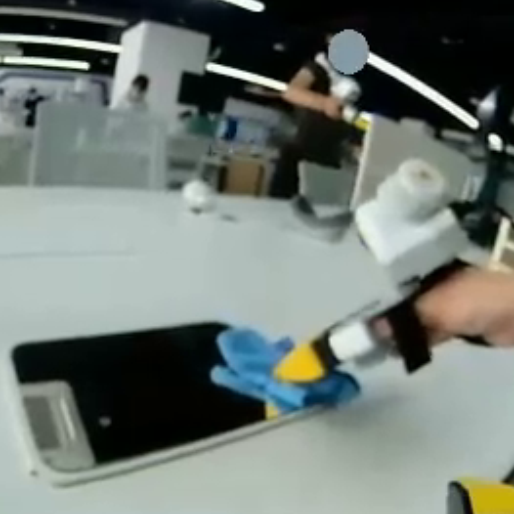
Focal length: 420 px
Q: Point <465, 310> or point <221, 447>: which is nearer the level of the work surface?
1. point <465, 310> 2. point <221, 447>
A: 2
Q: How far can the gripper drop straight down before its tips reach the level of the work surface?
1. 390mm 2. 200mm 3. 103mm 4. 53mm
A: 3
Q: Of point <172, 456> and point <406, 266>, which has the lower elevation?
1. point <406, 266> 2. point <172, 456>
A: 2
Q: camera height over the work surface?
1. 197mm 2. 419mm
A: 1
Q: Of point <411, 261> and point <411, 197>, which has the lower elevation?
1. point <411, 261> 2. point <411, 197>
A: 1
